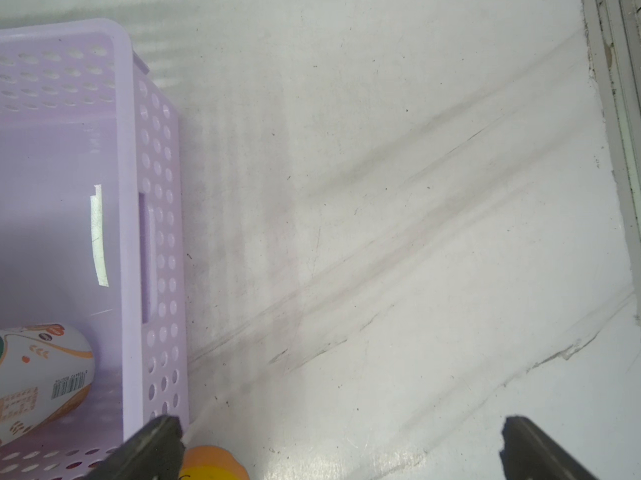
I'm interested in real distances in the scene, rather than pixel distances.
> Point (321,100) to point (55,136), how far?
approx. 21.4 centimetres
> Is point (640,467) nearer than 50 centimetres to the camera or not? (Y/N)
Y
> From this vantage point, how far off is point (114,169)?
approx. 27.5 centimetres
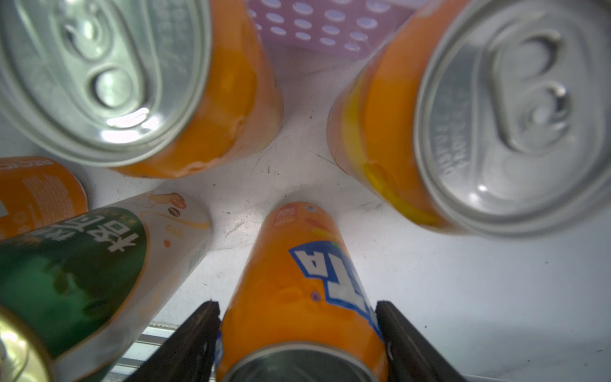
> Point (423,224) to point (414,218), how far?
approx. 0.3 centimetres
> Is point (212,44) nearer than 12 centimetres to the camera or not? (Y/N)
Y
> From this vantage point, how far off is point (414,218)?
approx. 6.2 centimetres
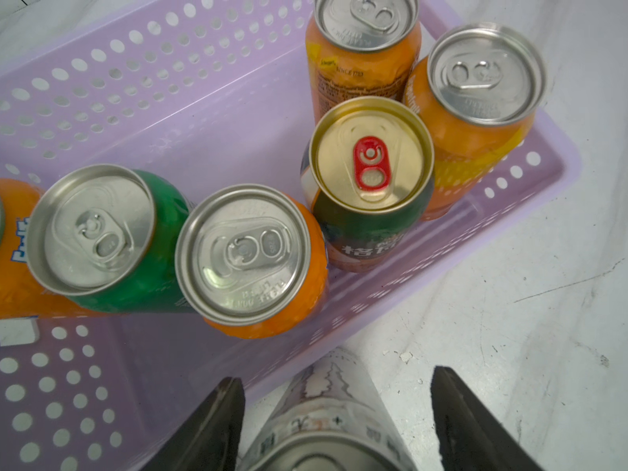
> Point (132,223) to point (604,88), how far?
approx. 37.9 centimetres
> Is point (36,296) nearer than 25 centimetres to the camera or not? (Y/N)
Y
> From this vantage point, how far off is point (604,88)?
approx. 23.2 centimetres
